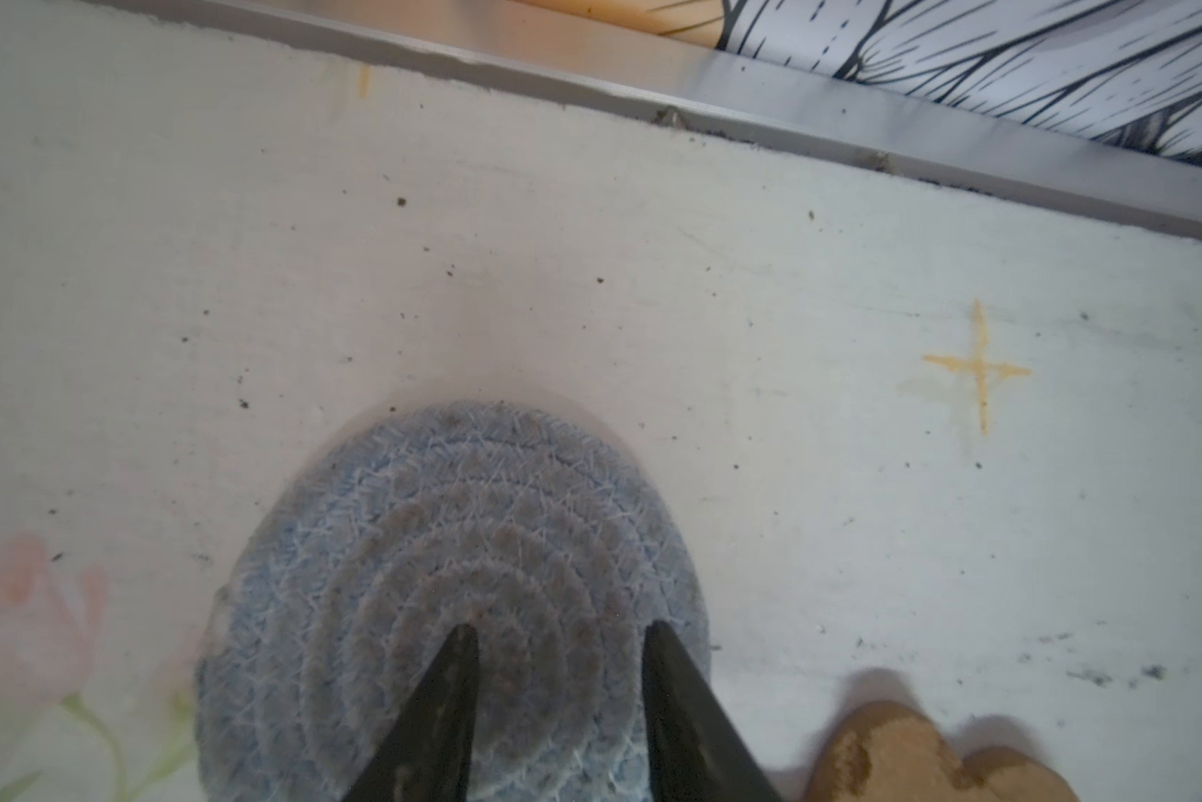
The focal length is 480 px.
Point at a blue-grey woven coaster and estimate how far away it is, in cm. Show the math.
Location: (474, 514)
Opposite edges: (214, 612), (705, 612)
Size in pixels = 705 - 214 = 491 px
Physical size ≈ 10.6 cm
Distance from the camera = focal length · physical size / size in pixels = 480 · 10.6 / 491 = 10.4 cm
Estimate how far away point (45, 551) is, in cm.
9.5
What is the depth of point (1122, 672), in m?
0.13
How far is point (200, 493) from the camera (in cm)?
10.1
